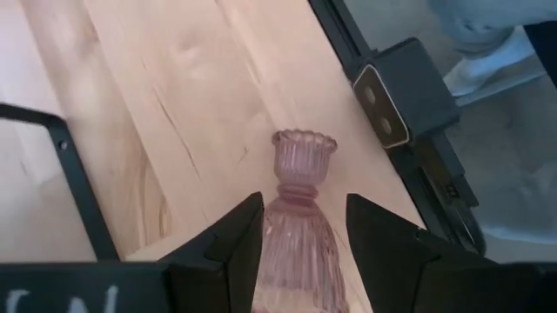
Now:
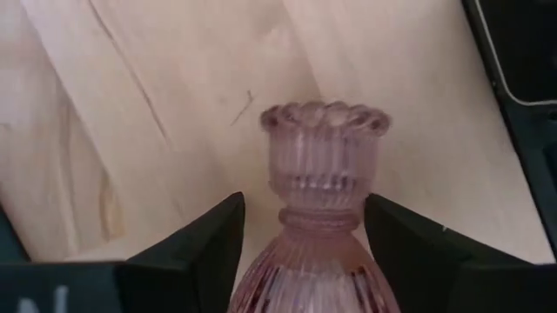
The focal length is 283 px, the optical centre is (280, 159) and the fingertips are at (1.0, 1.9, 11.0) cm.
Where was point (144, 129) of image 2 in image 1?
[188, 172]
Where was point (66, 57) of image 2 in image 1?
[148, 135]
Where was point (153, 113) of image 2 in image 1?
[192, 162]
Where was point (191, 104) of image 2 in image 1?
[214, 158]
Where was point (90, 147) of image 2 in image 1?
[158, 183]
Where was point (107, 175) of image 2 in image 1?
[164, 198]
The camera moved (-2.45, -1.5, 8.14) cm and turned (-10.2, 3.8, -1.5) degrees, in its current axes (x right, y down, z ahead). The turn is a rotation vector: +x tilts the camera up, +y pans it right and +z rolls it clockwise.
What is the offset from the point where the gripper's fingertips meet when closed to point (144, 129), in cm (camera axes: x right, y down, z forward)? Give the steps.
In image 1: (188, 172)
Lens distortion: small
Corrected for the turn = (188, 172) rotated by (10.2, -3.8, 1.5) degrees = (166, 118)
Parallax in x = 166 - 144 = 22 px
Pixels from centre = 166 - 280 = -114 px
Depth = (focal length * move right - pixels from centre * move ahead) / parallax = (283 * (-2.45) - (-114) * 8.14) / 22 = (-693.35 - (-927.96)) / 22 = 234.61 / 22 = 10.7 cm
Right of the camera = (x - centre x) * depth / focal length = (144 - 280) * 10.7 / 283 = -5.1 cm
Down from the camera = (y - centre y) * depth / focal length = (129 - 159) * 10.7 / 283 = -1.1 cm
From the fingertips = (right, down, depth) - fingertips = (-5.1, -1.1, 10.7) - (1.0, 1.9, 11.0) = (-6.1, -3.0, -0.3) cm
If I closed now, would that point be between the fingertips? no
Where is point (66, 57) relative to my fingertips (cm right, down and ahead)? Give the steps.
In image 1: (148, 135)
Lens distortion: small
Corrected for the turn = (148, 135) rotated by (10.2, -3.8, 1.5) degrees = (121, 77)
Parallax in x = 121 - 66 = 55 px
Pixels from centre = 121 - 280 = -159 px
Depth = (focal length * move right - pixels from centre * move ahead) / parallax = (283 * (-2.45) - (-159) * 8.14) / 55 = (-693.35 - (-1294.26)) / 55 = 600.91 / 55 = 10.9 cm
Right of the camera ≈ -8.4 cm
Down from the camera ≈ -4.0 cm
From the fingertips = (right, down, depth) - fingertips = (-8.4, -4.0, 10.9) - (1.0, 1.9, 11.0) = (-9.4, -5.9, -0.1) cm
If I closed now, would that point be between the fingertips? no
